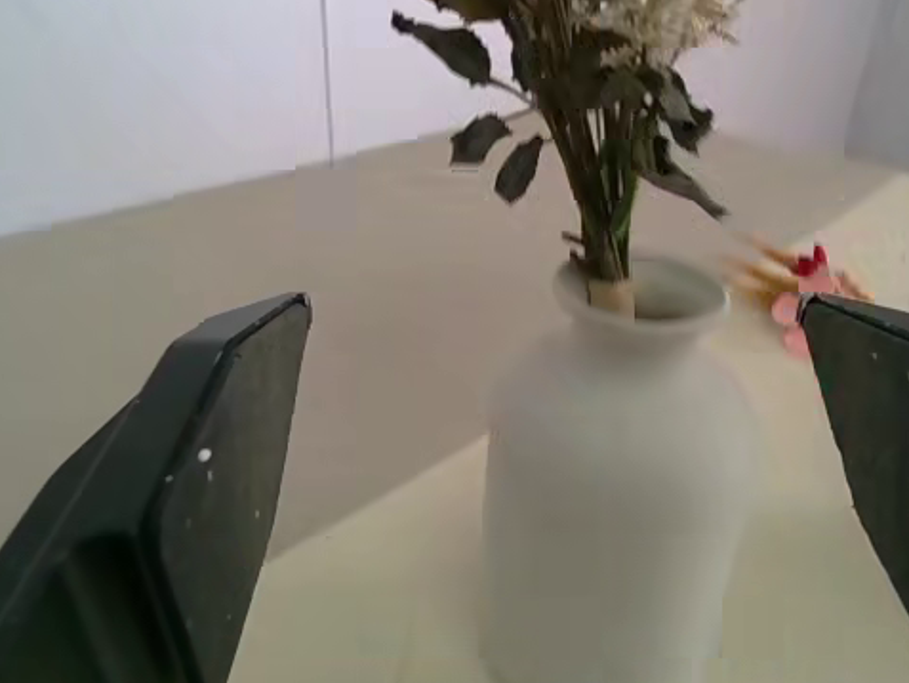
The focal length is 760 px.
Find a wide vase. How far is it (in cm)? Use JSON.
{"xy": [624, 451], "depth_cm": 19.4}
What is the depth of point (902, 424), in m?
0.079
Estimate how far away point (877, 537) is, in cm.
8.5
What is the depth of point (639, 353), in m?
0.194
